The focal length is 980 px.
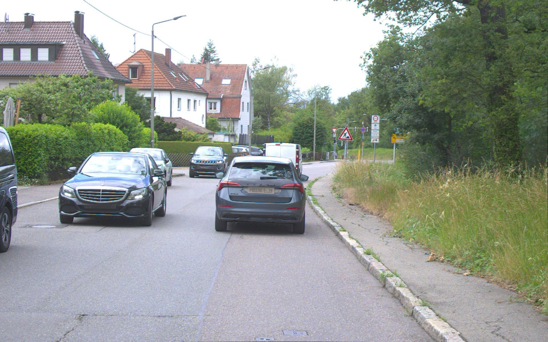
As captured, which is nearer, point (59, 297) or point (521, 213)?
point (59, 297)

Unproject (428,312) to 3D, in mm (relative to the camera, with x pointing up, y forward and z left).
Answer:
(-1345, 9105, -1457)

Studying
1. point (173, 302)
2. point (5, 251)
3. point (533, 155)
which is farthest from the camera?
point (533, 155)

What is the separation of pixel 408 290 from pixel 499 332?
2379 millimetres

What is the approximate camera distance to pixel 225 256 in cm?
1431

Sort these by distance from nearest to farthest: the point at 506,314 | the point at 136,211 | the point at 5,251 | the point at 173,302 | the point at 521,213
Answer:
the point at 506,314, the point at 173,302, the point at 521,213, the point at 5,251, the point at 136,211

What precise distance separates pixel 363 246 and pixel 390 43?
1722 inches

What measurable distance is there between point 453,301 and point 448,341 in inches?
79.5

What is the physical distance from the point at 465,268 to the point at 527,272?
208cm

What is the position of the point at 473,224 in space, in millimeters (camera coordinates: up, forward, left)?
(-778, 13485, -2773)

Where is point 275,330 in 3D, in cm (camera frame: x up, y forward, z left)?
(-142, 856, -3)

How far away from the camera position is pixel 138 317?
9133mm

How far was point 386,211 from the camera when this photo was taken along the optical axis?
23799mm

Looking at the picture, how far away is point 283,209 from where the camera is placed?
17.5 m

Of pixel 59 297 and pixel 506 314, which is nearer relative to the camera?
pixel 506 314

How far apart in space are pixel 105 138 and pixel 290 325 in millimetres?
32041

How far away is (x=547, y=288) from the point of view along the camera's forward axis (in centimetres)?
985

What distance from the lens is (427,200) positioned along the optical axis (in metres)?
16.0

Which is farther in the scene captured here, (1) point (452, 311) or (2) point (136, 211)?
(2) point (136, 211)

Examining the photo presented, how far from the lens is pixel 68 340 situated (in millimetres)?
7957

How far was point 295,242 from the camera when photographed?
17.1 metres

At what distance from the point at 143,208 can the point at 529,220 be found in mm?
8833

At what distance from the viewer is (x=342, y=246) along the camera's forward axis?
54.6 feet
